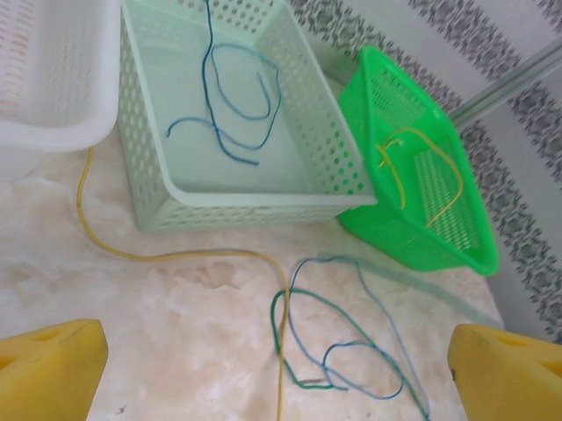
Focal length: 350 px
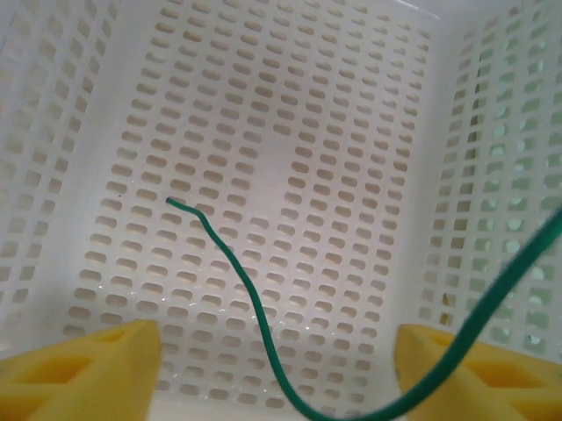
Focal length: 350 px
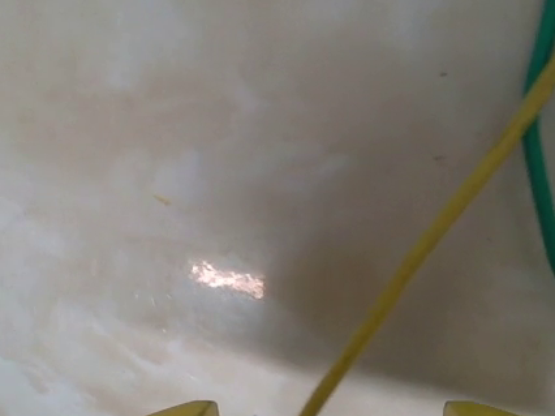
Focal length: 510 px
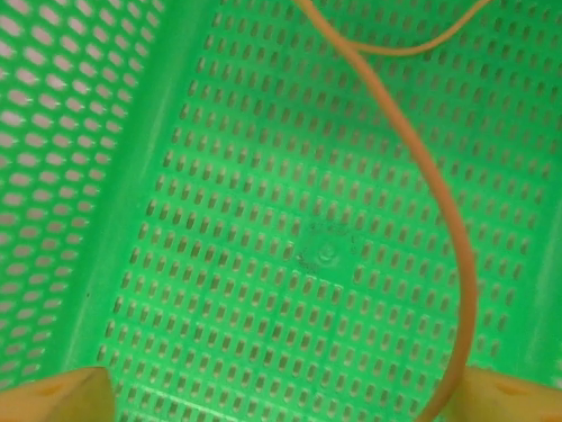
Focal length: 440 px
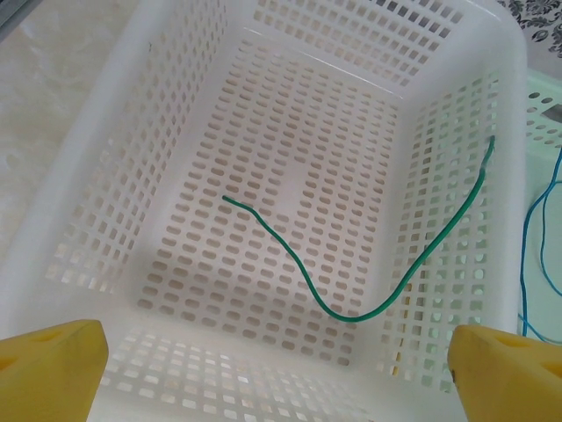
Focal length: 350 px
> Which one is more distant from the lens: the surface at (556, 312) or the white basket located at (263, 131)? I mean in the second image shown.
The white basket located at (263, 131) is further.
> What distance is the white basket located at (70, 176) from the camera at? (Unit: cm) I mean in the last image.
Around 16.3 cm.
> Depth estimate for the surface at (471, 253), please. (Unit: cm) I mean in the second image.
About 17.9 cm.
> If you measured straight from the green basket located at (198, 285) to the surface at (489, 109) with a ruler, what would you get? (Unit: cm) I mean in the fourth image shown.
About 15.2 cm.
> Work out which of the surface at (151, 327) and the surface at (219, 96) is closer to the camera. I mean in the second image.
That's the surface at (151, 327).
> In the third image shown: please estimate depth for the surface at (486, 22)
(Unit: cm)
It's about 8.6 cm away.
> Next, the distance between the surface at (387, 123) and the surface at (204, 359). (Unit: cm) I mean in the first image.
They're about 57.8 cm apart.
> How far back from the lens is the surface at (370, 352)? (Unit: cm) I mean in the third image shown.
I'd estimate 10.7 cm.
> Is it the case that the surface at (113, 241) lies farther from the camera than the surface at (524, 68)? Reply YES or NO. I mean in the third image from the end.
YES
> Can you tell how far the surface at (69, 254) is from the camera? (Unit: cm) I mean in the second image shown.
Estimated at 17.4 cm.
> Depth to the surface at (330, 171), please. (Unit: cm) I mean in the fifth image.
31.4 cm, roughly.
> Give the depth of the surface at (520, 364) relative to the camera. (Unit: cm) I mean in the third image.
I'd say 9.7 cm.
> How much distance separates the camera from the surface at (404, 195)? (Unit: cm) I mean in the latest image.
Roughly 31.1 cm from the viewpoint.
